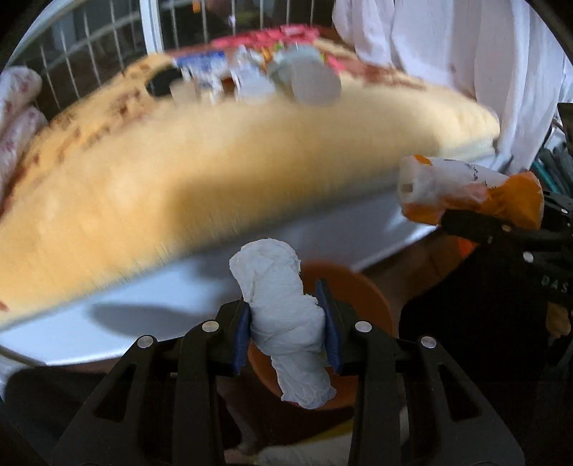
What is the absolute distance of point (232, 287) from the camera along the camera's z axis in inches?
12.65

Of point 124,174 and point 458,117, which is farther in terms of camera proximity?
point 458,117

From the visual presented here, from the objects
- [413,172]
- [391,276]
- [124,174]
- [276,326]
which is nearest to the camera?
[276,326]

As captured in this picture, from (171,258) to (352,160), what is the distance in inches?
6.23

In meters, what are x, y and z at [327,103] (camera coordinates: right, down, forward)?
(0.037, -0.122, 0.180)

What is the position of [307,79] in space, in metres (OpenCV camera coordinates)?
(0.017, -0.136, 0.161)

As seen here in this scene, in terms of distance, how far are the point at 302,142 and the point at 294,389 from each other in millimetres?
156

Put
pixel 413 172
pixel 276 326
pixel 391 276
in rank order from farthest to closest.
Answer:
pixel 391 276 > pixel 413 172 > pixel 276 326

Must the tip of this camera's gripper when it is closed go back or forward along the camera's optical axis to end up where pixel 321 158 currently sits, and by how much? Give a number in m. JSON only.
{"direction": "forward", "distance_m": 0.026}

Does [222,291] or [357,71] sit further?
[357,71]

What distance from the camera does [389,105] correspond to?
0.20m

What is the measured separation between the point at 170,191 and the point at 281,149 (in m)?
0.08

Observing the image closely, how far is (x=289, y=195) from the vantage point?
157mm

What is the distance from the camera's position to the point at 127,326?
11.16 inches

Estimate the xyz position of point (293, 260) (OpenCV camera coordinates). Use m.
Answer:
(0.002, 0.013, 0.104)

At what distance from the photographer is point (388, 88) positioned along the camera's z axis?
0.24 metres

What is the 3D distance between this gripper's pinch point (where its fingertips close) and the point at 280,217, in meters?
0.06

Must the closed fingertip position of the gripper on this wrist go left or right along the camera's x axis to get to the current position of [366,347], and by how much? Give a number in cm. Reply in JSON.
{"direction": "right", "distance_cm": 2.6}

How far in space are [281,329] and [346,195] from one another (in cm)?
15.3

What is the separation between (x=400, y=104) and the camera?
0.674 feet

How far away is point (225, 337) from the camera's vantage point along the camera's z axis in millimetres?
73

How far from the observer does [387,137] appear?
0.17m

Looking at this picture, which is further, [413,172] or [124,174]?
[124,174]

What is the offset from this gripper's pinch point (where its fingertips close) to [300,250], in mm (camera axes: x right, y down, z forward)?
(18, -11, 185)

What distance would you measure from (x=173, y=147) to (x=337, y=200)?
15.2 cm

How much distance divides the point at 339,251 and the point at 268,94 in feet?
0.94

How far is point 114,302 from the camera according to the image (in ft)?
0.70
